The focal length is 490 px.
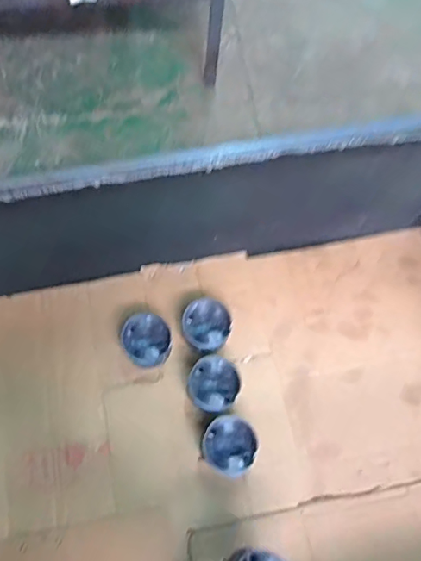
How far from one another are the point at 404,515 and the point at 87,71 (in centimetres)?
141.2

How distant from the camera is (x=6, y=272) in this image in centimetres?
91.6

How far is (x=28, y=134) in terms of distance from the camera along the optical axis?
1.40 metres

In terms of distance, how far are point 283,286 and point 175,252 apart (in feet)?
0.73

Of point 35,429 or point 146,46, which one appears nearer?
point 35,429

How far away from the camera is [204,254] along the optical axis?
96.4cm

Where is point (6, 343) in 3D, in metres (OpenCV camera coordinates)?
(-0.387, 0.118, 0.917)

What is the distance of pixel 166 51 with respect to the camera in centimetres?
155.1

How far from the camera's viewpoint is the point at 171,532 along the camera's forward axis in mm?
839

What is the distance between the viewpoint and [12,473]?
0.85m

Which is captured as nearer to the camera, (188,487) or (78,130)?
(188,487)

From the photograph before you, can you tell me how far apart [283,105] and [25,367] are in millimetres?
1072

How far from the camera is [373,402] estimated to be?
925mm

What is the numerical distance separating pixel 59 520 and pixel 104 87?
1.18 m

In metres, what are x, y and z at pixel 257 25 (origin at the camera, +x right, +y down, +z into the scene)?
(0.157, -0.852, 1.572)

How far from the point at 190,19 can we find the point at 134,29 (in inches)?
7.59

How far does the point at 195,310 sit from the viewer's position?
88.4 centimetres

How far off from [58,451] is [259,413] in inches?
14.20

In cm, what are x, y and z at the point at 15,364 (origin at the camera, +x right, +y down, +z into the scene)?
(-36.3, 15.6, 90.7)

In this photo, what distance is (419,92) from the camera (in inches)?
57.57

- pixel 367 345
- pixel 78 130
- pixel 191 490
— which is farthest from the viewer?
pixel 78 130

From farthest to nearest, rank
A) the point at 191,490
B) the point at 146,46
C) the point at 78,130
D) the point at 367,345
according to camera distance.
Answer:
the point at 146,46 → the point at 78,130 → the point at 367,345 → the point at 191,490

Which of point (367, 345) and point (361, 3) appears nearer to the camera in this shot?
point (367, 345)
